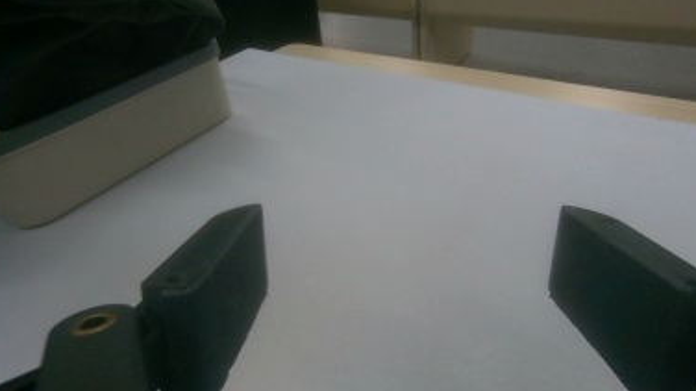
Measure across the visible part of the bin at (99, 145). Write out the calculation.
True size ≈ 7.5 cm
Edges: (88, 101), (120, 180)
Size in pixels = √((120 − 88)² + (180 − 101)²) = 85 px
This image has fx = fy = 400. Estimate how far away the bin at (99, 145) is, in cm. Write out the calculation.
Depth = focal length × true size / size in pixels = 400 × 7.5 / 85 = 35.3 cm
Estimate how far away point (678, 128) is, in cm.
38.5
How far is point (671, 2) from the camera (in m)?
1.368
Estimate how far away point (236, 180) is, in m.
0.379
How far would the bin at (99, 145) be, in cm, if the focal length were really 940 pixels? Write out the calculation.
Depth = focal length × true size / size in pixels = 940 × 7.5 / 85 = 82.9 cm
